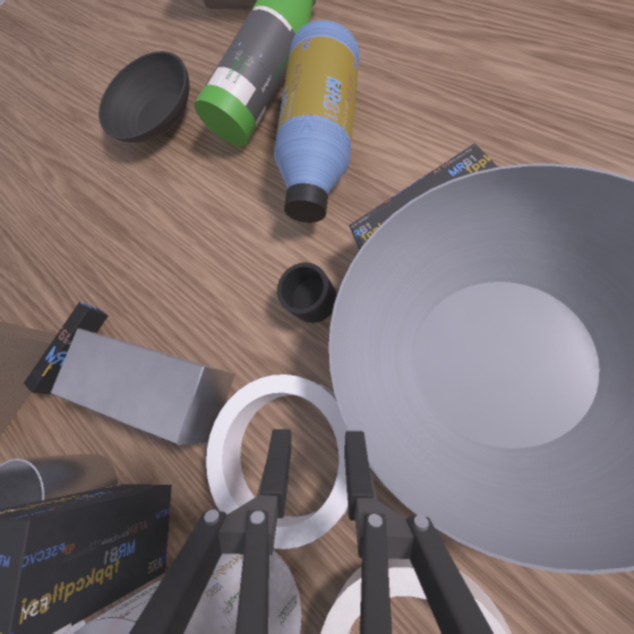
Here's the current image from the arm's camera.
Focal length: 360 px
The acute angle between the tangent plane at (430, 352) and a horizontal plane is 0°.
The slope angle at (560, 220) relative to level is 57°.
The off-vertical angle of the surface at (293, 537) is 90°.
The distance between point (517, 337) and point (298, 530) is 169 mm.
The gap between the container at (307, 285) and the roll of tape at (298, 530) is 40 mm.
